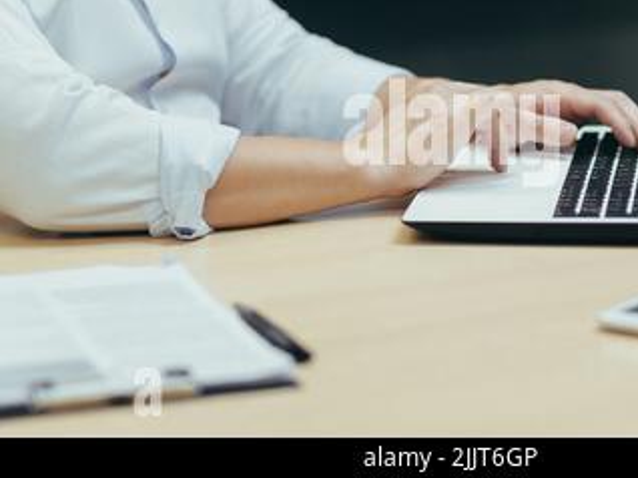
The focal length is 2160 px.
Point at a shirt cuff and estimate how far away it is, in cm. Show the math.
Position in the image: (189, 173)
Opposite edges: (173, 233), (203, 121)
Apparent size = √((203 - 173)² + (233 - 121)²) = 116 px
Real size ≈ 8.0 cm
Depth = focal length · real size / apparent size = 2160 · 8.0 / 116 = 149.0 cm
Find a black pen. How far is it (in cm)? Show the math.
Position in the image: (273, 334)
Opposite edges: (235, 306), (309, 360)
Apparent size = √((309 - 235)² + (360 - 306)²) = 92 px
Real size ≈ 5.4 cm
Depth = focal length · real size / apparent size = 2160 · 5.4 / 92 = 126.8 cm
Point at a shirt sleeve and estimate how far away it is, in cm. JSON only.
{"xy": [283, 59], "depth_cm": 190.0}
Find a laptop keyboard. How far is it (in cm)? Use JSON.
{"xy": [632, 177], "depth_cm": 156.0}
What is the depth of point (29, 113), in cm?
147.5
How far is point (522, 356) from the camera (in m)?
1.260
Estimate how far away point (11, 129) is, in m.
1.477
